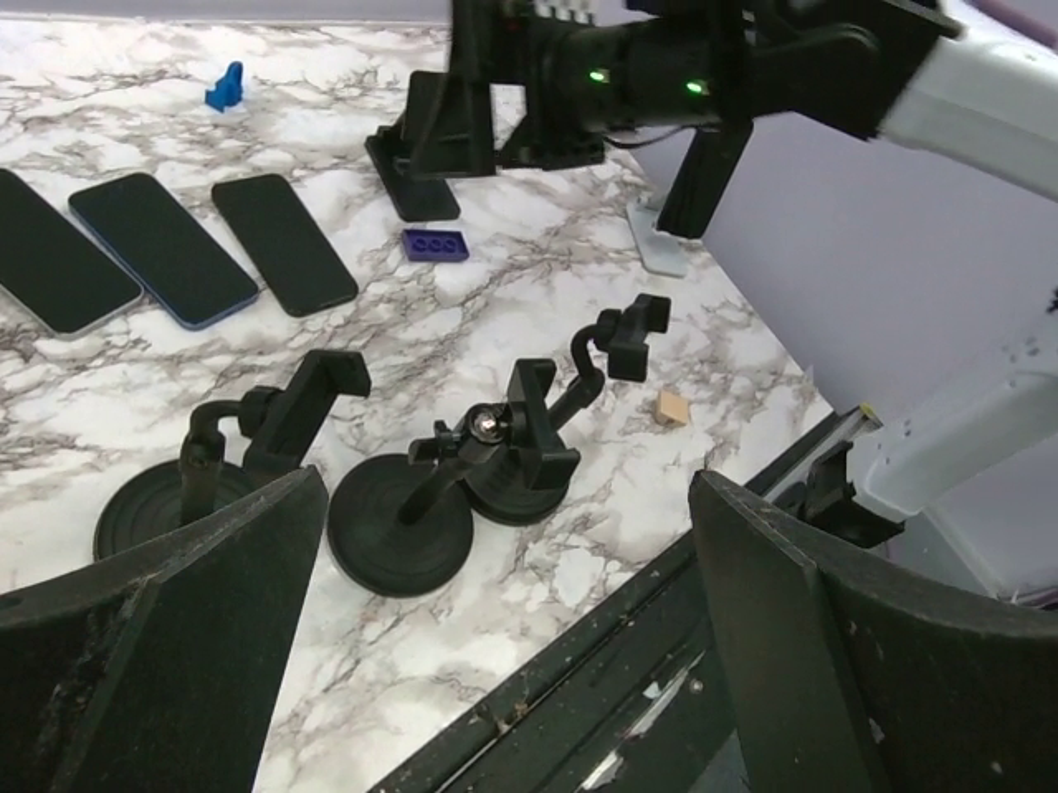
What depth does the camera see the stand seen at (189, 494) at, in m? About 0.356 m.
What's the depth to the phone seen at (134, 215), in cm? About 51.8 cm.
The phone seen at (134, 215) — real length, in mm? About 151 mm.
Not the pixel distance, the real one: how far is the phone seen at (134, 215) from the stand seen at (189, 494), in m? About 0.291 m.
